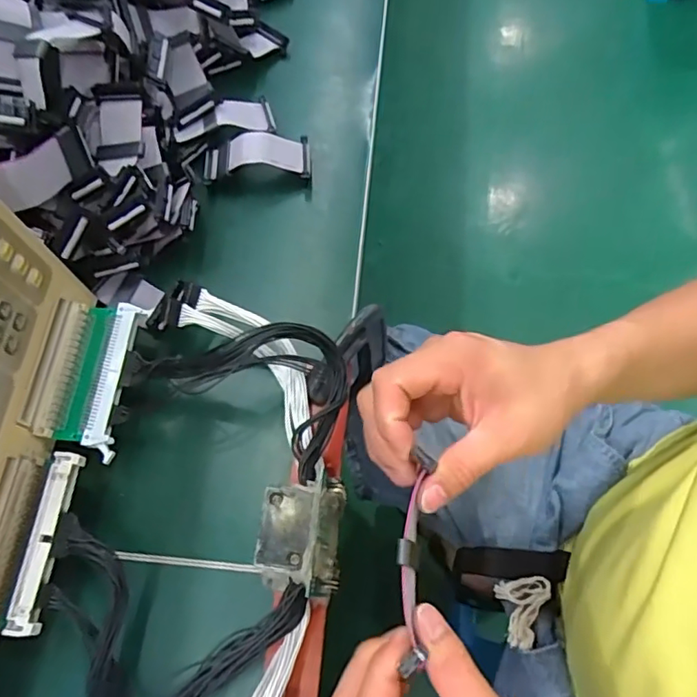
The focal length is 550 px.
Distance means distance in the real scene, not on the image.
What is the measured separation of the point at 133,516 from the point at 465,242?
117.8 cm

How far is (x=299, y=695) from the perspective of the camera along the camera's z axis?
0.309 m

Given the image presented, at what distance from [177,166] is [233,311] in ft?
0.604

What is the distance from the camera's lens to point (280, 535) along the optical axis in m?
0.275

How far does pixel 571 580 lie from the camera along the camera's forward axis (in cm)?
40.5

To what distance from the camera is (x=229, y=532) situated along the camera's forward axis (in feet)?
1.175

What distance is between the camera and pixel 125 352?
368 millimetres

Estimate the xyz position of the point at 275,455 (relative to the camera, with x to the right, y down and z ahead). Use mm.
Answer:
(-50, 73, 374)

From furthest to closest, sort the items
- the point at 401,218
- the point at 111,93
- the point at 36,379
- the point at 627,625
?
the point at 401,218 → the point at 111,93 → the point at 36,379 → the point at 627,625

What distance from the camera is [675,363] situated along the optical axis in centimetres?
35.7

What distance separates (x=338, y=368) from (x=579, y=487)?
25.0cm

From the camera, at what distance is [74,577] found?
31.2 cm

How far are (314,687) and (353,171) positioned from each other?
1.254 feet

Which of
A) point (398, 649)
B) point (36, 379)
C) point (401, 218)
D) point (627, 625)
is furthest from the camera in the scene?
point (401, 218)

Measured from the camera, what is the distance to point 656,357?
34.6 centimetres

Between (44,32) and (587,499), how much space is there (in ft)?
1.785

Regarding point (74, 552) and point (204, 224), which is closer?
point (74, 552)

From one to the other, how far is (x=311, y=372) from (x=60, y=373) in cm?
16.6

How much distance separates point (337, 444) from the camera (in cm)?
36.9

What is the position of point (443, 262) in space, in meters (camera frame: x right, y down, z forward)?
(0.236, -0.215, 1.362)

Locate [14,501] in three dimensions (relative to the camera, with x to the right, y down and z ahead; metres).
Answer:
(-0.200, 0.091, 0.326)

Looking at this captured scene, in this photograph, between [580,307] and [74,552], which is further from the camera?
[580,307]
